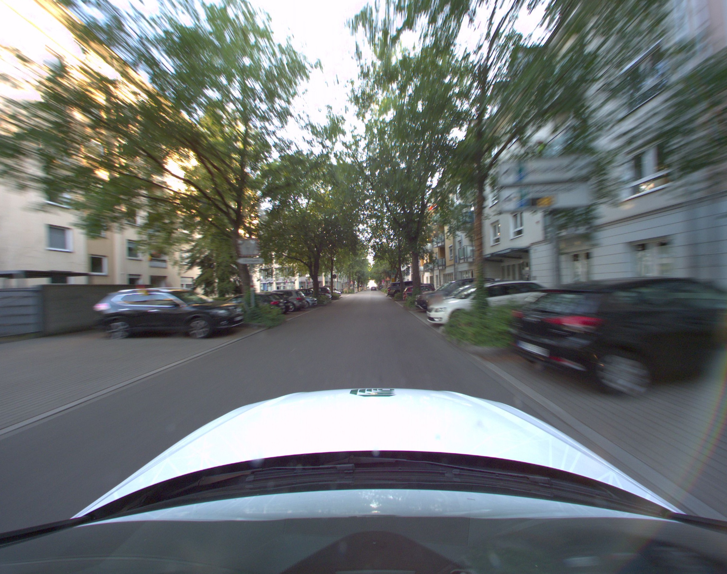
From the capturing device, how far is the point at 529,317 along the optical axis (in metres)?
4.27

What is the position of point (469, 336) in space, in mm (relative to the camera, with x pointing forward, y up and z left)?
(6289, -1169, -2325)

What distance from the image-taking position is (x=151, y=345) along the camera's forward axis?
8008mm

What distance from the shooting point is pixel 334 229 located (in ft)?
66.6

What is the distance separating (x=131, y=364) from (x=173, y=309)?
11.2ft

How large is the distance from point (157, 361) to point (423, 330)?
7.45 m

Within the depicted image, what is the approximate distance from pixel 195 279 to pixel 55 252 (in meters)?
10.8

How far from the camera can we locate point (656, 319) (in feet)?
11.7

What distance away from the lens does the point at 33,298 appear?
9087 millimetres

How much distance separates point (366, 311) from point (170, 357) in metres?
11.0

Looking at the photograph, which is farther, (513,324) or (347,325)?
(347,325)

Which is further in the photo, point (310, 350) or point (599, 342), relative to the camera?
point (310, 350)

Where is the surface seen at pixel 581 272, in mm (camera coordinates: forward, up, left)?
(11696, 563, -9166)

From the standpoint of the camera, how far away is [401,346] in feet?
22.6

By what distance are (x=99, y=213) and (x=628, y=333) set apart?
1511cm

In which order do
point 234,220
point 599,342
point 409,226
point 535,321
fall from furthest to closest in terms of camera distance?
point 409,226
point 234,220
point 535,321
point 599,342

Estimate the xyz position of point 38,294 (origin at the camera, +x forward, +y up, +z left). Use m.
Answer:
(9.17, -0.31, 11.15)

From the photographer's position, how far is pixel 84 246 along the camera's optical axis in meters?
18.4

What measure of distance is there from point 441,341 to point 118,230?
1310cm

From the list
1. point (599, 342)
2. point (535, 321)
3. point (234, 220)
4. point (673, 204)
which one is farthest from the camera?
point (234, 220)

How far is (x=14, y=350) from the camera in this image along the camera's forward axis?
24.0 feet

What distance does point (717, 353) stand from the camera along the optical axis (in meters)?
3.59

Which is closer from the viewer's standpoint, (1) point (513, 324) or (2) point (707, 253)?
(1) point (513, 324)
